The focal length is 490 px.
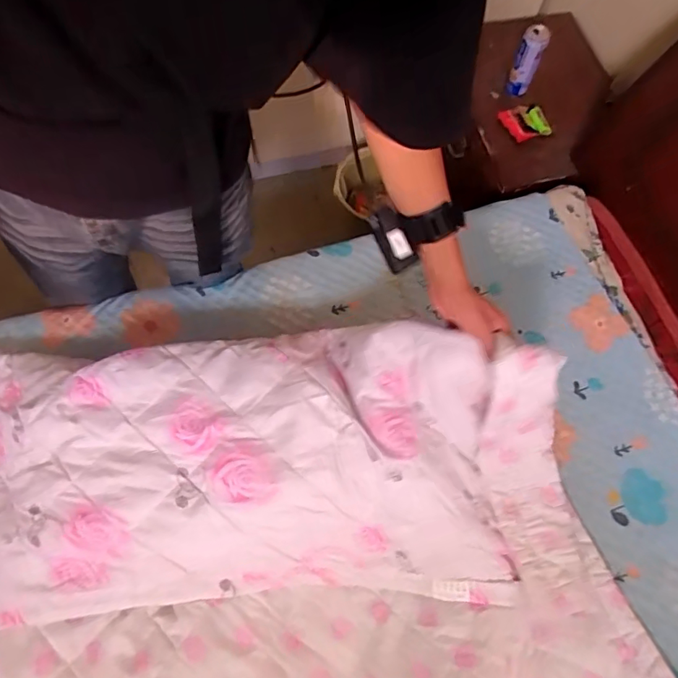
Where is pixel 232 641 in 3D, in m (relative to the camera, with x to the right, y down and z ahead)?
(-0.136, 0.385, 0.618)

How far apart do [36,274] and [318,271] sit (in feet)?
1.418

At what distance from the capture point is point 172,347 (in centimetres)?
68.1

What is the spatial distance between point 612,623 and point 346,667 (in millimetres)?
358

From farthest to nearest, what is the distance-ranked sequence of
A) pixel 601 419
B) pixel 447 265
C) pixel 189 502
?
pixel 601 419, pixel 189 502, pixel 447 265

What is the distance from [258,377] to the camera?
65.9 centimetres

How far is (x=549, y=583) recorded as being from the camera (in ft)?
2.092

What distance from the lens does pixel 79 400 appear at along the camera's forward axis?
640mm

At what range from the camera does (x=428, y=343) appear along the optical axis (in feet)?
2.008

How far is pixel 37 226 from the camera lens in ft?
1.794

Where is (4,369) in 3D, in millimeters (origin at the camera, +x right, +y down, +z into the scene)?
(-494, 45, 718)

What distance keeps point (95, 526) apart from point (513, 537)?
1.760 ft

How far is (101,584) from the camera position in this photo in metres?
0.623

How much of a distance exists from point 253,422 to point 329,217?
0.996m

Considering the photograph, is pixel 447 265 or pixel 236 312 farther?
pixel 236 312

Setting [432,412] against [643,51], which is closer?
[432,412]

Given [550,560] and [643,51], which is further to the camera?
[643,51]

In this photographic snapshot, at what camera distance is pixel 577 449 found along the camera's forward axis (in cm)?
74.9

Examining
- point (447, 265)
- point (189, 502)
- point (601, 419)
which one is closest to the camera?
point (447, 265)

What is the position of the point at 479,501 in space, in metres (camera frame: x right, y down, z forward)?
(0.187, 0.216, 0.647)

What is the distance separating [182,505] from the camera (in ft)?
1.976

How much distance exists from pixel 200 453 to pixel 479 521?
373 millimetres

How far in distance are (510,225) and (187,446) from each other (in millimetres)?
665
